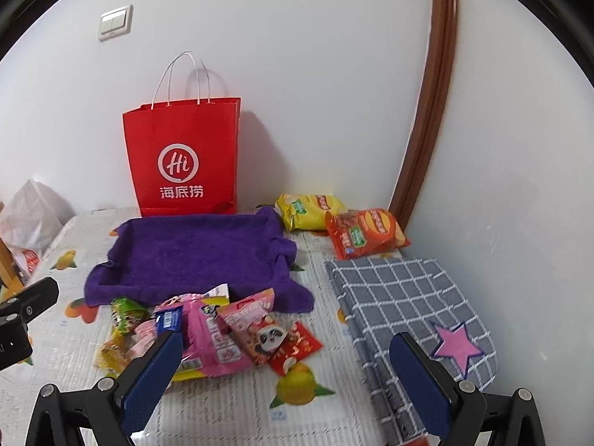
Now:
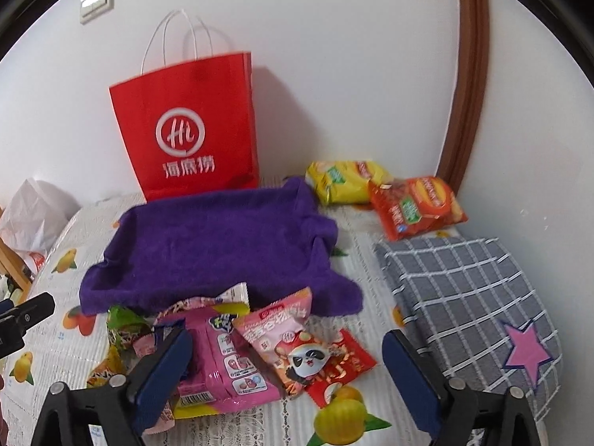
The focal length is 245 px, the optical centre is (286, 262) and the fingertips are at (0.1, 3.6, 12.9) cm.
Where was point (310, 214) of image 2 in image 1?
[276, 237]
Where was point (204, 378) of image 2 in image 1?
[196, 348]
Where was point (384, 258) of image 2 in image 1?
[332, 273]
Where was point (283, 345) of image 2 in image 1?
[253, 325]
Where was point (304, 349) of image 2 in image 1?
[268, 329]
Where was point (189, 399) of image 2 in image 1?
[184, 366]
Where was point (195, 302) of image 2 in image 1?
[187, 297]
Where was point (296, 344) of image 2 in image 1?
[262, 325]
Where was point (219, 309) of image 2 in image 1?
[207, 301]
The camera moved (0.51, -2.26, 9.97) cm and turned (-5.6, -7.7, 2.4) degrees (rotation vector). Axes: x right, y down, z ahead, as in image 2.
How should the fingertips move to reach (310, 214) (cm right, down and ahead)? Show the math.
Same point in image 1: (276, 237)
Lens distortion: small
With the camera's turn undone = (276, 237) rotated by (5.6, 7.7, -2.4) degrees = (308, 212)
Shift in x = 308 - 310 = -2 px, too small to triangulate
Depth by eye ≈ 35.1 cm
Right of the camera ≈ 3.5 cm
Down from the camera ≈ -7.1 cm
From the fingertips = (right, down, depth) - fingertips = (3.5, -7.1, 35.1) - (0.1, 3.6, 12.9) = (3.4, -10.7, 22.2) cm
Would closing now pinch that exact spot? no
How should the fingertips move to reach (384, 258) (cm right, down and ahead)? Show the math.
Same point in image 1: (332, 273)
Lens distortion: too large to triangulate
Depth by eye ≈ 31.8 cm
Right of the camera ≈ 13.5 cm
Down from the camera ≈ -0.6 cm
From the fingertips = (right, down, depth) - fingertips = (13.5, -0.6, 31.8) - (0.1, 3.6, 12.9) = (13.4, -4.2, 18.9) cm
Would closing now pinch that exact spot? no
